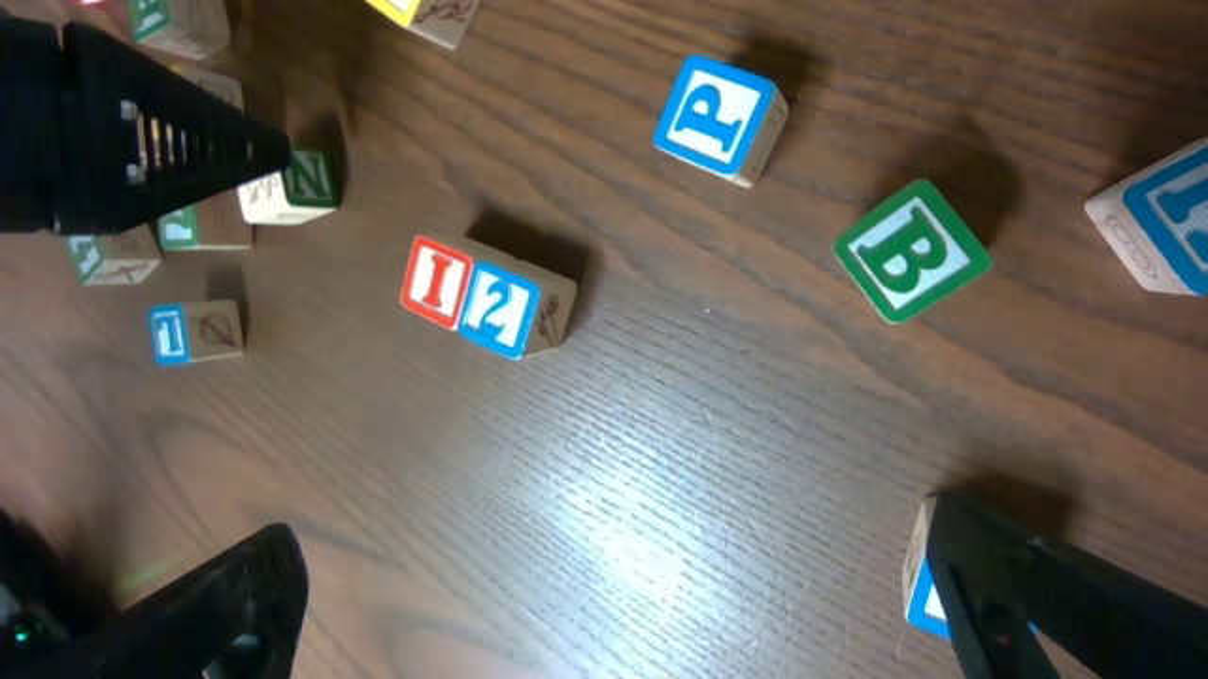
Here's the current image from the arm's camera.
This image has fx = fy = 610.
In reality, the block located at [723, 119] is 3.6 cm wide.
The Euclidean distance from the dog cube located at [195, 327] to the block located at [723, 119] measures 28.3 cm.
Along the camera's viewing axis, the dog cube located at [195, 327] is 31.2 cm out.
